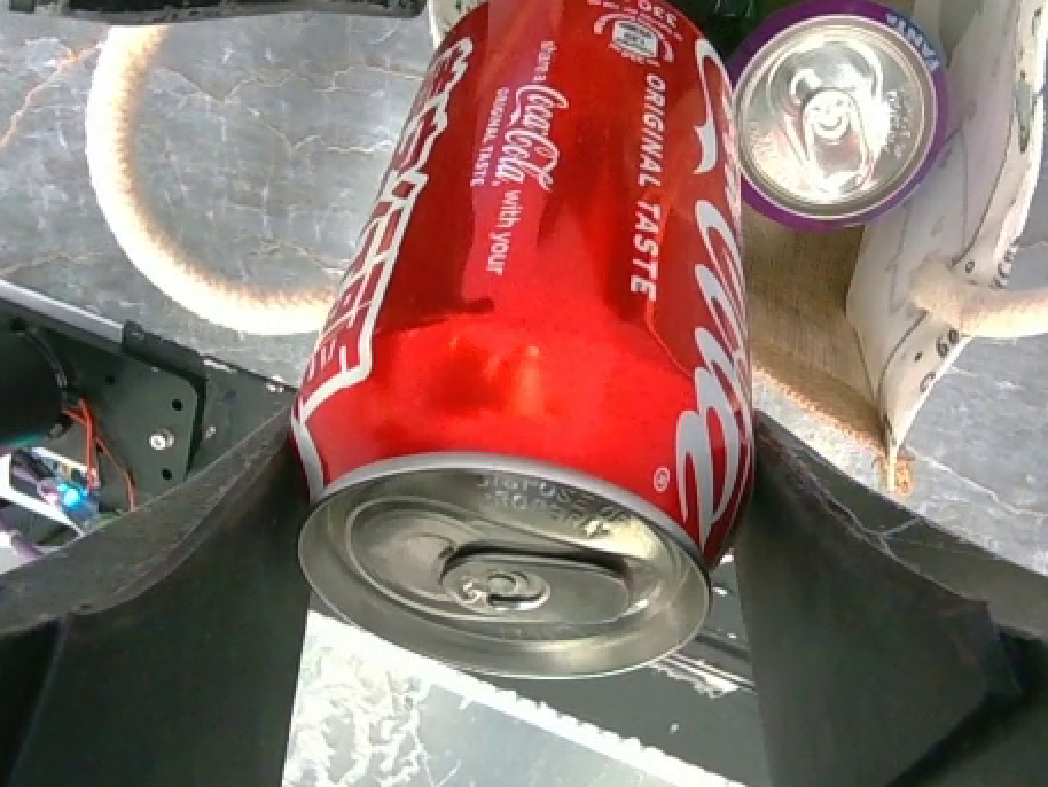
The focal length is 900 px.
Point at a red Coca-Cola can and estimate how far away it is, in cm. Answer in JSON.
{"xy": [526, 400], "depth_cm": 10.0}
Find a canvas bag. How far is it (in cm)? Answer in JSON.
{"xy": [847, 347], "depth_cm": 28.7}
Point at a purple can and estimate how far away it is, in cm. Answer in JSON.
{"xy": [838, 74], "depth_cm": 23.9}
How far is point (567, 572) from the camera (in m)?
0.110
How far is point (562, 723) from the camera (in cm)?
44.7
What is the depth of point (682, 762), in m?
0.436
